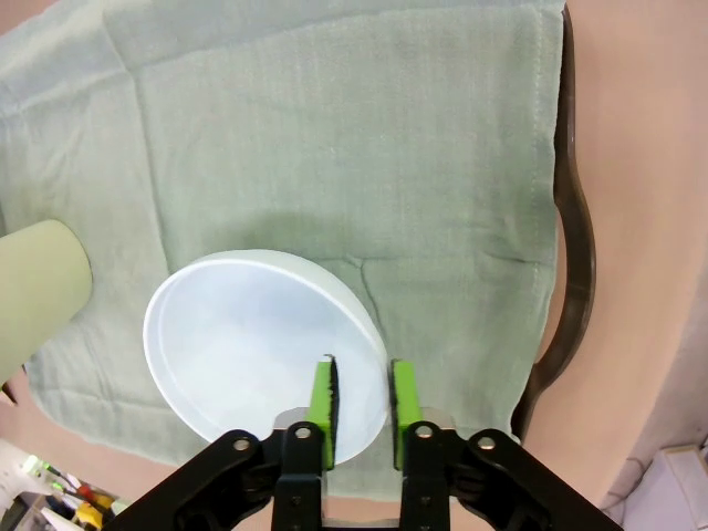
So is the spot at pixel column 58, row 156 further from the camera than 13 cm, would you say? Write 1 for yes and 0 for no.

1

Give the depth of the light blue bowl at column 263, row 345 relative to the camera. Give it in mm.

~182 mm.

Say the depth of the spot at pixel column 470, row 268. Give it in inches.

~7.4 in.

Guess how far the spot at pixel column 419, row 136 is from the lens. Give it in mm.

~166 mm.

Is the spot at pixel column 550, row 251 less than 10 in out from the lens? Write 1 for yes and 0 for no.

1

